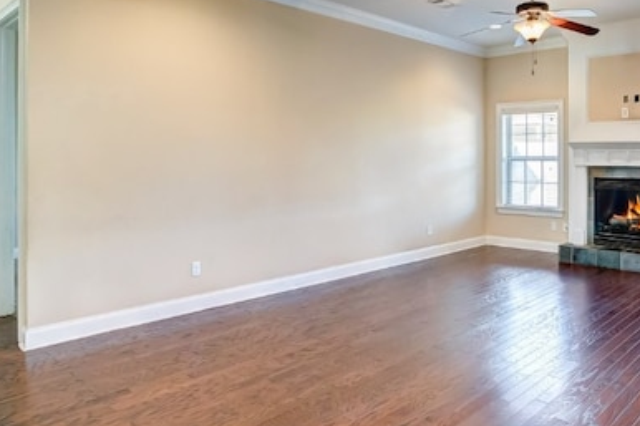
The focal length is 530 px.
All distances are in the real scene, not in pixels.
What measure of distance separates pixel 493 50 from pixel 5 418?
720cm

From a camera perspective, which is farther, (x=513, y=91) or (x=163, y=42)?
(x=513, y=91)

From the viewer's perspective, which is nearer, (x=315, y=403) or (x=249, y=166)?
(x=315, y=403)

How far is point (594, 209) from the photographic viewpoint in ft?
21.9

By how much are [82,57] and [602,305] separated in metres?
4.94

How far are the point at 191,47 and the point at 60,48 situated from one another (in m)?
1.05

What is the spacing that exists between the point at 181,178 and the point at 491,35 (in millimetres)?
4694

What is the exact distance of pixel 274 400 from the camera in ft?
10.6

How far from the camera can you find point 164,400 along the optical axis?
3337 millimetres

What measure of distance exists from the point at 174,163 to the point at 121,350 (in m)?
1.59

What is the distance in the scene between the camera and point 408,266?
22.1ft

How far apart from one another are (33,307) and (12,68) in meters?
2.15

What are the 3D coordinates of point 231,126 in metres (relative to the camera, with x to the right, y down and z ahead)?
(-0.82, -0.84, 5.19)

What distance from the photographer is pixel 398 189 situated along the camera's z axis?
267 inches

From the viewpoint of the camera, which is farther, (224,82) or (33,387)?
(224,82)

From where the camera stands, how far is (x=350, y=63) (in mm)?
6118

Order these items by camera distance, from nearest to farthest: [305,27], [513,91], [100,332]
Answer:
1. [100,332]
2. [305,27]
3. [513,91]

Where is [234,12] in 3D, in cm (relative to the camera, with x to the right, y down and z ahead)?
(-81, -194, 511)

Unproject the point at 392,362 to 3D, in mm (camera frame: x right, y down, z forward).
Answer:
(506, 1001, 3674)

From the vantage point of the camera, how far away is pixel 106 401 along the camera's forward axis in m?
3.36

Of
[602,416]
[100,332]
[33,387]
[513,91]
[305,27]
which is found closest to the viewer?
[602,416]

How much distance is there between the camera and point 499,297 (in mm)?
5132

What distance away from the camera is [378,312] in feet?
15.9
